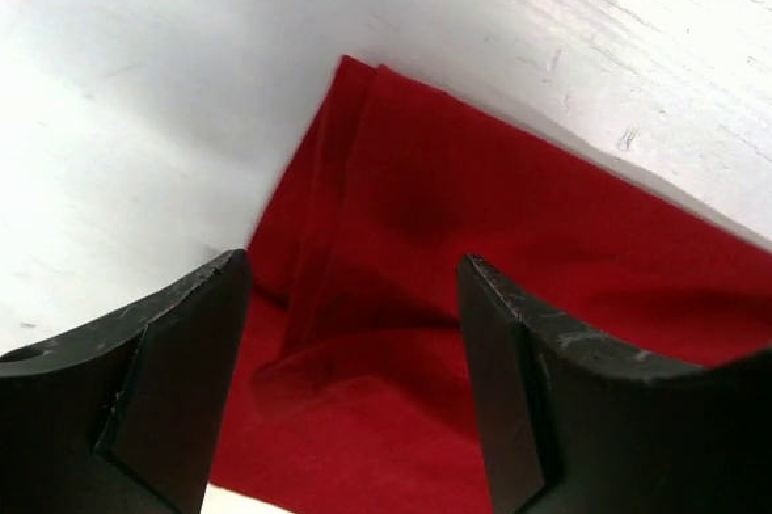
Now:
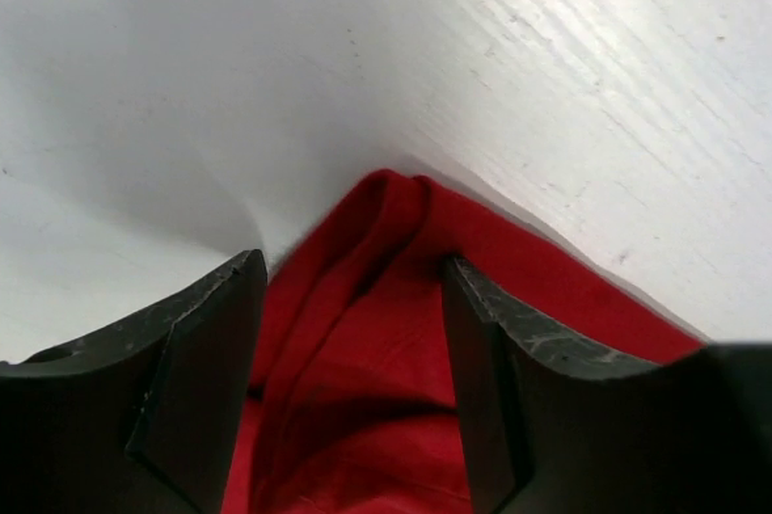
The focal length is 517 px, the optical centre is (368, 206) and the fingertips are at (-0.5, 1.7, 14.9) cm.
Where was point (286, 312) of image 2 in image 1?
[295, 213]
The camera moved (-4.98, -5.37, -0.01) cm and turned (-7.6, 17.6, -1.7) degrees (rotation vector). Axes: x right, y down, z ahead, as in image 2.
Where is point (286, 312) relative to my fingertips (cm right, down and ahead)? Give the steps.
Match in image 1: (295, 213)
Lens distortion: small
With the camera's turn undone = (295, 213) rotated by (7.6, -17.6, 1.7) degrees = (119, 136)
Parallax in y = 136 - 312 = -176 px
Pixels from centre = 136 - 206 = -70 px
Depth = (focal length · move down - pixels from centre · move ahead) / parallax = (517 · (-5.37) - (-70) · (-0.01)) / (-176) = (-2776.29 - 0.7) / (-176) = -2776.99 / (-176) = 15.8 cm
Right of the camera = (x - centre x) · depth / focal length = (286 - 368) · 15.8 / 517 = -2.5 cm
Down from the camera = (y - centre y) · depth / focal length = (312 - 206) · 15.8 / 517 = 3.2 cm
Offset = (right, down, depth) - fingertips = (-2.5, 3.2, 15.8) - (-0.5, 1.7, 14.9) = (-2.0, 1.5, 0.9) cm
Would closing now pinch that exact spot? maybe
